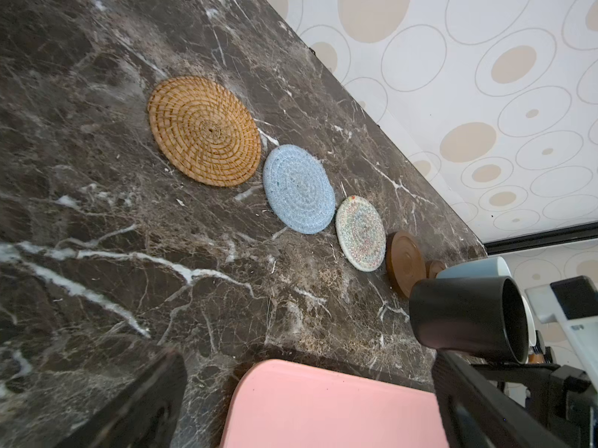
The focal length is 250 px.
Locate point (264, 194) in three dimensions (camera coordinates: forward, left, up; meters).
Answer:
(0.275, 0.036, 0.029)

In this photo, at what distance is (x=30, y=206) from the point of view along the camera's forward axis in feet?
0.533

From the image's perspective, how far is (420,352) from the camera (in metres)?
0.389

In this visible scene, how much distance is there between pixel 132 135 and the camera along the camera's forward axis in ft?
0.683

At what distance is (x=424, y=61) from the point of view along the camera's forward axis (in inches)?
16.66

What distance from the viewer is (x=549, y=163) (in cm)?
52.5

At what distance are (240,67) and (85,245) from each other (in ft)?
0.770

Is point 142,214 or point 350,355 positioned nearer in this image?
point 142,214

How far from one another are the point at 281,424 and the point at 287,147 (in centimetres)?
26.4

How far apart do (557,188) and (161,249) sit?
821 millimetres

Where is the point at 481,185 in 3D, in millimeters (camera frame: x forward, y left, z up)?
(614, -461, 91)

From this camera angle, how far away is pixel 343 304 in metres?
0.309

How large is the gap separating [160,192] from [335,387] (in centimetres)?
24.6

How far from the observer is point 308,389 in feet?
0.805

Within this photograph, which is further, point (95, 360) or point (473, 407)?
point (95, 360)

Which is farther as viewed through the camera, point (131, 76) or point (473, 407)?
point (131, 76)

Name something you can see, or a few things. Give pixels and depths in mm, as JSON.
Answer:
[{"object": "brown wooden coaster", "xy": [405, 263], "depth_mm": 407}, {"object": "black cup", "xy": [467, 316], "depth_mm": 253}]

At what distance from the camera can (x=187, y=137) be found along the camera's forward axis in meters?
0.232
